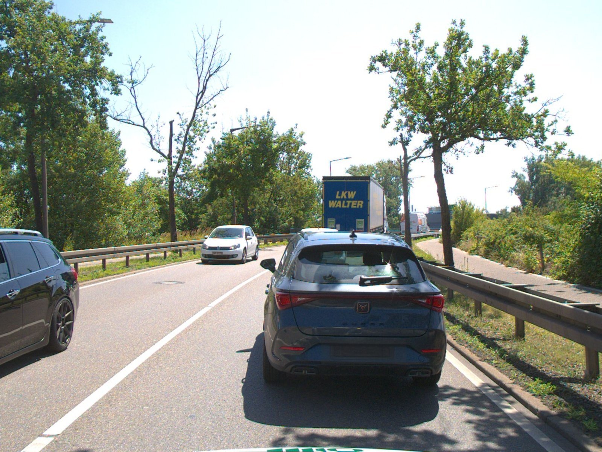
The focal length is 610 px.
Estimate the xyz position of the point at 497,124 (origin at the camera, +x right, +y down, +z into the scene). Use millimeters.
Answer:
(4553, -2239, 14189)

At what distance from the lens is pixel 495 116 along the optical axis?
14.0 meters

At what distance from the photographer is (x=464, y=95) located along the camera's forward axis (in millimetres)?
14749

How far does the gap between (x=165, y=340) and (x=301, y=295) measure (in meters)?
3.60

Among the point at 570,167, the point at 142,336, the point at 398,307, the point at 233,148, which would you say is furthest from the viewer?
the point at 233,148

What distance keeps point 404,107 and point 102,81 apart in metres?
8.82

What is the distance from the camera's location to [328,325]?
4.97m

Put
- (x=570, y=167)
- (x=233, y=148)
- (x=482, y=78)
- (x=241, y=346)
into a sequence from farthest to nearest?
(x=233, y=148) → (x=570, y=167) → (x=482, y=78) → (x=241, y=346)

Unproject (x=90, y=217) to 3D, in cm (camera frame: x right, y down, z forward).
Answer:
(-1031, -37, 2946)

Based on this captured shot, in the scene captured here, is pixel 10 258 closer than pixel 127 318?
Yes

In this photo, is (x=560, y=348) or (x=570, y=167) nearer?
(x=560, y=348)

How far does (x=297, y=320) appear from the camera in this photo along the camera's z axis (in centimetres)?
508

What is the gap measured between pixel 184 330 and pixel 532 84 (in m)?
11.7

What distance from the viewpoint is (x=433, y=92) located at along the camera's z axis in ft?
49.9

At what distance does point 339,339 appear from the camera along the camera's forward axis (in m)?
4.99

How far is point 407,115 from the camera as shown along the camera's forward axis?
17462 millimetres

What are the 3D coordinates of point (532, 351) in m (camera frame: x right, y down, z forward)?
(2.57, 1.32, 6.82)

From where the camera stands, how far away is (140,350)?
739 cm

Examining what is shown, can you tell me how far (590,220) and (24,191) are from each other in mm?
24613

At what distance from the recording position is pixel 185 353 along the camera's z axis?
7.43 metres

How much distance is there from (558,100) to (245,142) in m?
27.7

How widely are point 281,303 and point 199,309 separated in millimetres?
6163

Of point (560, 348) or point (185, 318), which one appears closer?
point (560, 348)
